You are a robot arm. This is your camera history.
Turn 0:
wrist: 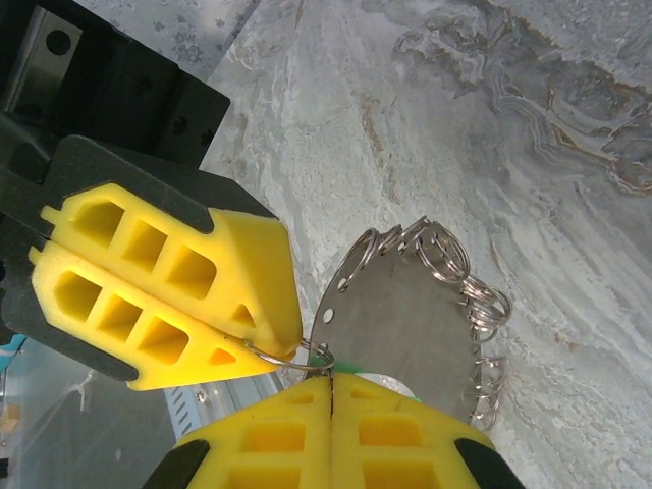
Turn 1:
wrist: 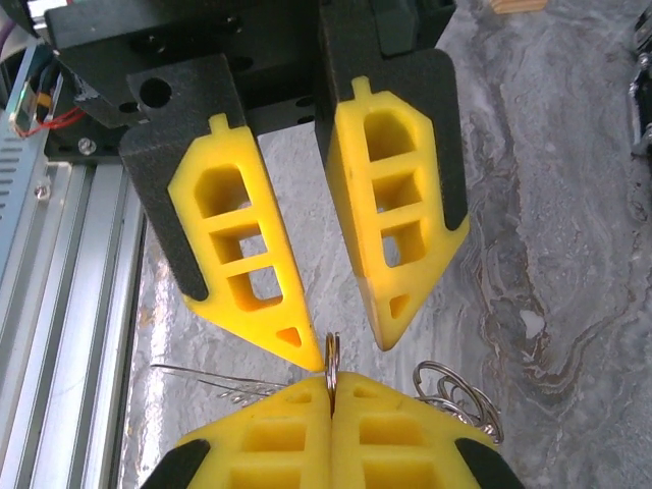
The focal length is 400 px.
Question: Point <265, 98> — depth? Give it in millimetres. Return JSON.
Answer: {"value_mm": 117}

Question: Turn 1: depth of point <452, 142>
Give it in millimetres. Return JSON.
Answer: {"value_mm": 89}

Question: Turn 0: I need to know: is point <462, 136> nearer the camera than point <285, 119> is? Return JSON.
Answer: {"value": true}

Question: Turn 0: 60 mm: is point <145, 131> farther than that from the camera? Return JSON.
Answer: {"value": true}

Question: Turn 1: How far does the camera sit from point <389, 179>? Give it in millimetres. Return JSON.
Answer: {"value_mm": 90}

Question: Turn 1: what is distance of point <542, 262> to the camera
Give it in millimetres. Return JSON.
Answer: {"value_mm": 323}

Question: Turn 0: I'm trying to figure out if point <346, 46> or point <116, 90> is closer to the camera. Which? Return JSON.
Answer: {"value": "point <116, 90>"}

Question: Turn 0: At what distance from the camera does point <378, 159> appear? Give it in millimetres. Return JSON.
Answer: {"value_mm": 324}

